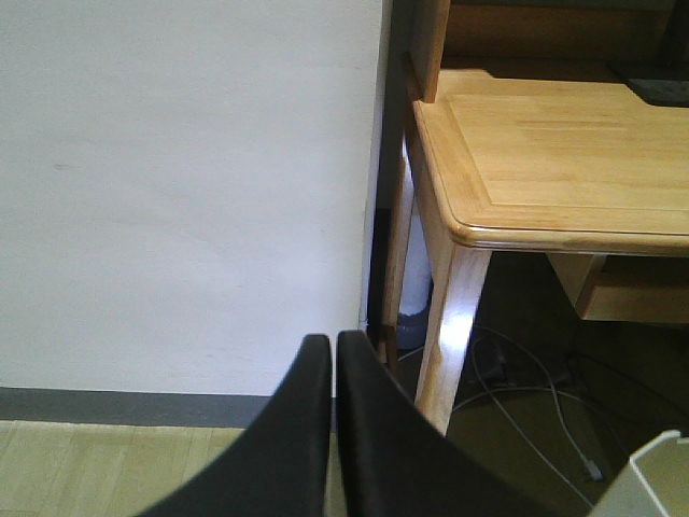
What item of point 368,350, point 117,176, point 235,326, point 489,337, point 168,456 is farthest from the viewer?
point 489,337

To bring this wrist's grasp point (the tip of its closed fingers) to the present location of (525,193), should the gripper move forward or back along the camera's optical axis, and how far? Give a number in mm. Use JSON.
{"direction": "forward", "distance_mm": 418}

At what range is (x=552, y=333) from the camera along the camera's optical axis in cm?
143.9

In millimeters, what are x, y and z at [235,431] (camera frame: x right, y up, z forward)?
(-207, -415, 1138)

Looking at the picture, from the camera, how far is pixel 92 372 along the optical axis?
1062mm

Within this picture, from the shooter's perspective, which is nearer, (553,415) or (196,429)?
(196,429)

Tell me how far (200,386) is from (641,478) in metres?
0.784

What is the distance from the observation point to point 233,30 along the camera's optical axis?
0.675 meters

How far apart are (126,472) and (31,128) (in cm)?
67.6

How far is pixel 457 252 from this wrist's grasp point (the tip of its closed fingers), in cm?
41.9

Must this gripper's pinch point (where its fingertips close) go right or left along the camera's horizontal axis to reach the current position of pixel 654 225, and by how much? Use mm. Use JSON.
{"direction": "right", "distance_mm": 295}

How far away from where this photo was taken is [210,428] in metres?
1.139

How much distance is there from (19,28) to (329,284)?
1.881ft

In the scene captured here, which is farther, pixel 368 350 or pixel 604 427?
pixel 604 427

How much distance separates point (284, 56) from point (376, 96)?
0.131 m

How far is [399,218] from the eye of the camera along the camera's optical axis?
1077mm

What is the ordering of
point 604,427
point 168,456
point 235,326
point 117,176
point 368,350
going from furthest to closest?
point 604,427
point 168,456
point 235,326
point 117,176
point 368,350

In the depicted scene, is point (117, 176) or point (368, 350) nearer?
point (368, 350)

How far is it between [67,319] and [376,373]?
102.0cm

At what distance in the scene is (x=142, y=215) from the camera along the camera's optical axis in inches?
33.20

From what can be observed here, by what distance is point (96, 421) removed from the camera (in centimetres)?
113.1

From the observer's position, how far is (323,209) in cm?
82.8

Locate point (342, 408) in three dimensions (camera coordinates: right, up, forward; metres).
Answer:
(0.002, -0.032, 0.098)

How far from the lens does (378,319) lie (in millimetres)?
1287

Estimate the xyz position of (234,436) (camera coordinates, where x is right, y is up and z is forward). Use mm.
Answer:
(-207, -422, 1128)

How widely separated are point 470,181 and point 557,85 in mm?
347

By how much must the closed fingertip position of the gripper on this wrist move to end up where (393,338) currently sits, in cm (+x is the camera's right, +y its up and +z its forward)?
(14.3, -21.2, 113.7)
